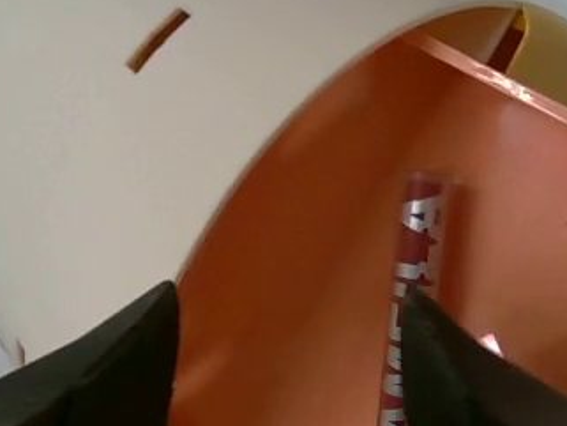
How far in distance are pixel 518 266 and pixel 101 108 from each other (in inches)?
4.80

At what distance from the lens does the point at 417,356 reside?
0.405ft

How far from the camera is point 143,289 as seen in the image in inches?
6.64

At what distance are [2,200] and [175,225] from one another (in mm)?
88

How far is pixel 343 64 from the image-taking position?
161 millimetres

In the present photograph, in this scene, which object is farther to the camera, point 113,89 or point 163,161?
point 113,89

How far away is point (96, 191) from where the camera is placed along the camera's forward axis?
0.613 ft

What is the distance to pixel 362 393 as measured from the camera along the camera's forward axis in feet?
0.700

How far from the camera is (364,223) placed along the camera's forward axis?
21.7 centimetres

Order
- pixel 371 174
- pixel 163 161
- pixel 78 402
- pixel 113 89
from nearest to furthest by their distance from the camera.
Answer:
pixel 78 402 → pixel 163 161 → pixel 113 89 → pixel 371 174

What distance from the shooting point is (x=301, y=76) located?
0.163 metres

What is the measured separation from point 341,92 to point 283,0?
0.134ft

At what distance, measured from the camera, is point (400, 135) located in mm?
209

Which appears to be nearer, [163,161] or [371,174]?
[163,161]

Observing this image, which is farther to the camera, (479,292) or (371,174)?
(371,174)

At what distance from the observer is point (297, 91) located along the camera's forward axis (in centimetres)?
16.1

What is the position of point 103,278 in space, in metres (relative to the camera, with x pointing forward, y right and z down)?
(0.180, -0.046, 0.017)

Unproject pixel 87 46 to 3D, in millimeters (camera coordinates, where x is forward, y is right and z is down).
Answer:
(208, -58, -49)

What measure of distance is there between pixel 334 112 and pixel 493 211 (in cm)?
6.0

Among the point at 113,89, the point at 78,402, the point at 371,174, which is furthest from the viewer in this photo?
the point at 371,174

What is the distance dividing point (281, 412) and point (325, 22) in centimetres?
13.0

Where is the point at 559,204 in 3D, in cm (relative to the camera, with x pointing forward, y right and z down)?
(17.8, 7.2, -0.2)

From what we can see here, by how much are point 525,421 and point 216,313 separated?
0.177 meters
